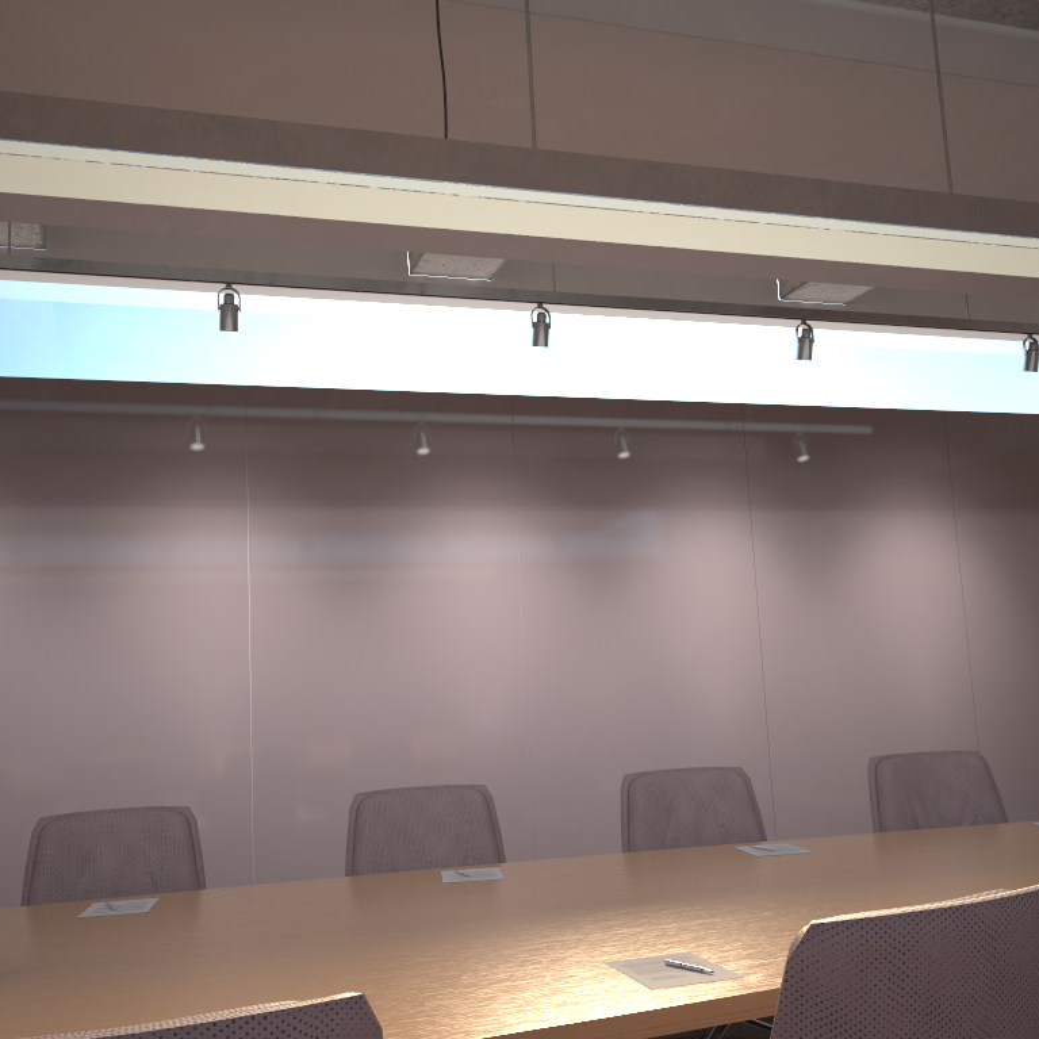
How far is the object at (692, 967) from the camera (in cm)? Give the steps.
Opposite edges: (664, 961), (715, 971)
Physical size ≈ 9.0 cm
Apparent size = √((715 − 664)² + (971 − 961)²) = 52 px
Focal length ≈ 1200 px
Depth = focal length × physical size / apparent size = 1200 × 9.0 / 52 = 207.7 cm
